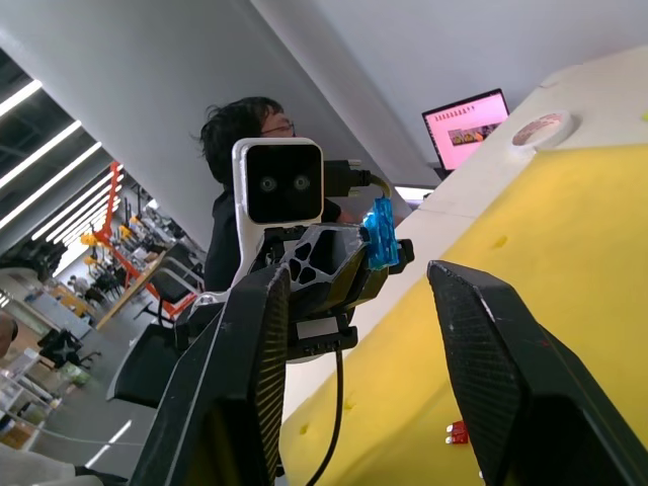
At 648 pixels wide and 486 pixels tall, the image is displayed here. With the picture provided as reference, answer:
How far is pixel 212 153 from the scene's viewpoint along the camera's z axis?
0.92 meters

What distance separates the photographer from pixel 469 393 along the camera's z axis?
7.8 centimetres

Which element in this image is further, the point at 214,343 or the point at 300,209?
the point at 300,209

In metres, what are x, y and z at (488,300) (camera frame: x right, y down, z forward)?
(0.029, 0.011, 0.073)

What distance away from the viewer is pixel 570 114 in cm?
63.8

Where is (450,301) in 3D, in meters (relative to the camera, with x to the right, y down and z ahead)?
(0.027, 0.013, 0.089)

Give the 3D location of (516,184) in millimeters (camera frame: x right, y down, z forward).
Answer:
(271, -83, 570)

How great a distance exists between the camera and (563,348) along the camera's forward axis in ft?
0.21

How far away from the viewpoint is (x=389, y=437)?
1.186 feet

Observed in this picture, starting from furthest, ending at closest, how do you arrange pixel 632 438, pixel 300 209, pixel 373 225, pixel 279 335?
pixel 300 209 → pixel 373 225 → pixel 279 335 → pixel 632 438

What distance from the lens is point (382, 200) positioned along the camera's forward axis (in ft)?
0.38

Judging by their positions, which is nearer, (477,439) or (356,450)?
(477,439)

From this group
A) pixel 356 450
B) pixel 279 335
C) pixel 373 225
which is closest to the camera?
pixel 279 335

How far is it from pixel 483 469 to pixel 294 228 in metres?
0.15

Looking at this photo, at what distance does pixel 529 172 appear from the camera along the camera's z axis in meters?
0.58

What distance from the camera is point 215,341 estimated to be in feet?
0.21

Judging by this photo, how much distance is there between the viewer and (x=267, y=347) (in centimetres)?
7.0

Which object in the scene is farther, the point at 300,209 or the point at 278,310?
the point at 300,209

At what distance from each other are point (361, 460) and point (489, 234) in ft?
1.05

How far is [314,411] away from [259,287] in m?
0.43

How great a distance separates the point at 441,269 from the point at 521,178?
1.819 ft
